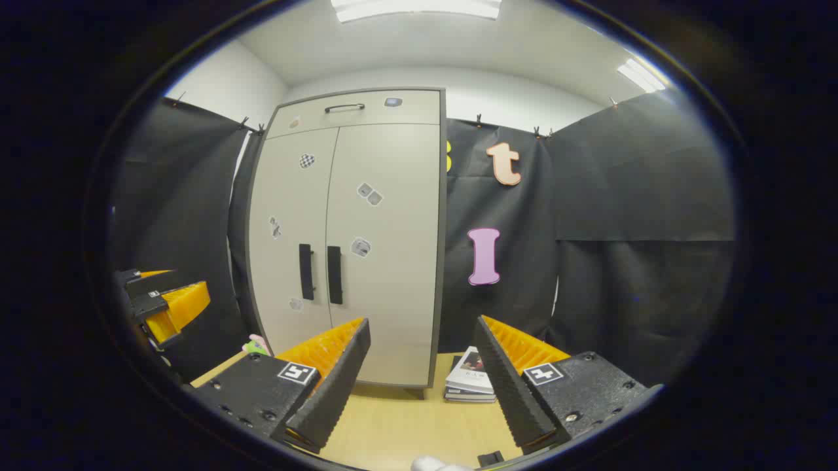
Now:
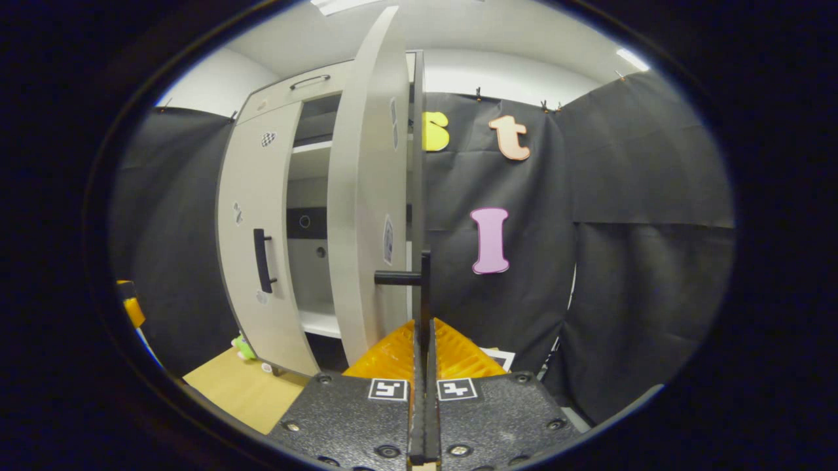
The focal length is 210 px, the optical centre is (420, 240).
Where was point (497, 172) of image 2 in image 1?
[492, 196]
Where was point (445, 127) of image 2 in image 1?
[448, 153]
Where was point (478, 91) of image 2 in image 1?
[478, 118]
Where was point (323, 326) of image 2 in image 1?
hidden
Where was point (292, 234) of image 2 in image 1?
hidden
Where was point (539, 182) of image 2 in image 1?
[528, 204]
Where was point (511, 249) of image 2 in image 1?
[502, 264]
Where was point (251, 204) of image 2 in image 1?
[292, 220]
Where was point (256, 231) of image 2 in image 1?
[302, 246]
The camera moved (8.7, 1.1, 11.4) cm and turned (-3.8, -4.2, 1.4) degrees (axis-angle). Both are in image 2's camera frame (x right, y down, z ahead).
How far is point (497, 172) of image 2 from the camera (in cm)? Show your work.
Match in image 1: (492, 196)
Lens distortion: too large to triangulate
Depth ~ 84.7 cm
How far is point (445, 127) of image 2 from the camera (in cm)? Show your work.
Match in image 1: (448, 153)
Lens distortion: too large to triangulate
Depth ~ 83.2 cm
